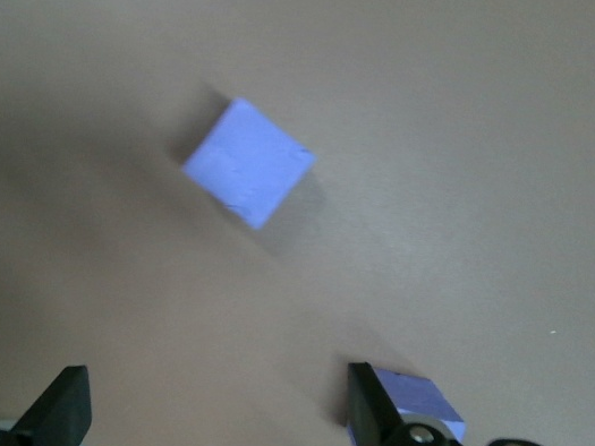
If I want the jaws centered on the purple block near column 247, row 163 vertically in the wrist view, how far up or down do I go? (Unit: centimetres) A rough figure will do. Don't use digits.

Up: eight centimetres.

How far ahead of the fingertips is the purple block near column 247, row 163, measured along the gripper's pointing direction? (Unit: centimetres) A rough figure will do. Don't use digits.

Twelve centimetres.

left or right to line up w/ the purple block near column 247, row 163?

Right.

